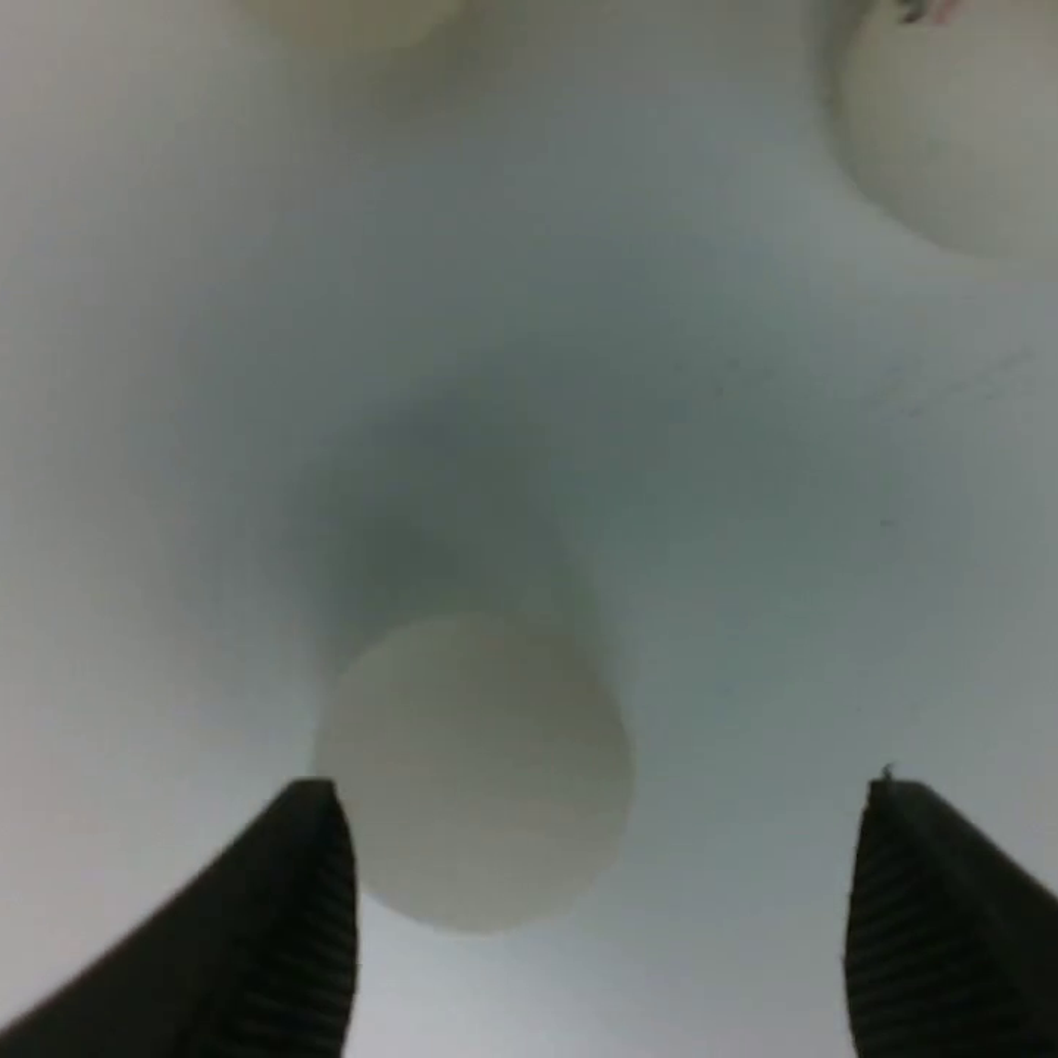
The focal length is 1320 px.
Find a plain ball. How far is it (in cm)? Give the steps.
Location: (473, 754)
Edge pixels: (419, 622), (540, 918)
Size in pixels = √((540 - 419)² + (918 - 622)²) = 320 px
Actual size ≈ 3.8 cm
Distance from the camera = focal length × actual size / size in pixels = 1320 × 3.8 / 320 = 15.7 cm
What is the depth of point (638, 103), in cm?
19.2
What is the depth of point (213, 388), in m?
0.18
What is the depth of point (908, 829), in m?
0.10
